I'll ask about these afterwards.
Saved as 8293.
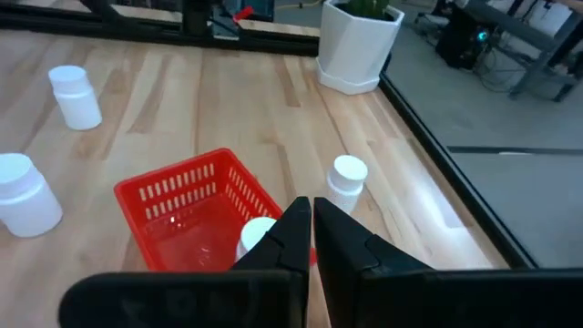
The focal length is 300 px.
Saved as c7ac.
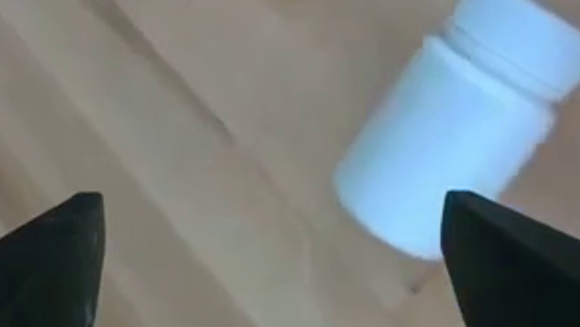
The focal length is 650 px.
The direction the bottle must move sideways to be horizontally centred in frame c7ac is left.
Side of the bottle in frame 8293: left.
